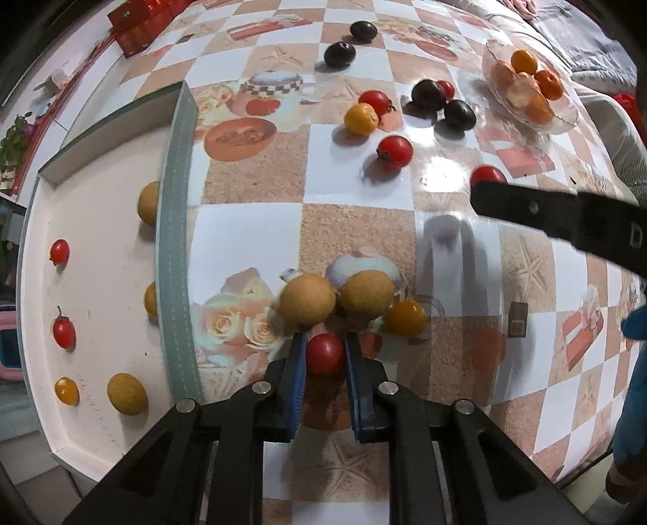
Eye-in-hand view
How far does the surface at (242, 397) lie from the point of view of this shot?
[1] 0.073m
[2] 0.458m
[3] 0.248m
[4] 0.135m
1
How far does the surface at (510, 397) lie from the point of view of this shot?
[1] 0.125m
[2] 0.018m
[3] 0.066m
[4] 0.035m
1
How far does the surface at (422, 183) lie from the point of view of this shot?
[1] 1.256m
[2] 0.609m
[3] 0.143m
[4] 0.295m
3
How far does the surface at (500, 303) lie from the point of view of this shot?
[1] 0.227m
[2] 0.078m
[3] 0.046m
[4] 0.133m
4
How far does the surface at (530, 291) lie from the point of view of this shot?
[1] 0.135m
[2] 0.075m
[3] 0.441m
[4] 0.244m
1
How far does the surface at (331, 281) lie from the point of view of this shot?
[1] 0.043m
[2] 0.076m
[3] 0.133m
3
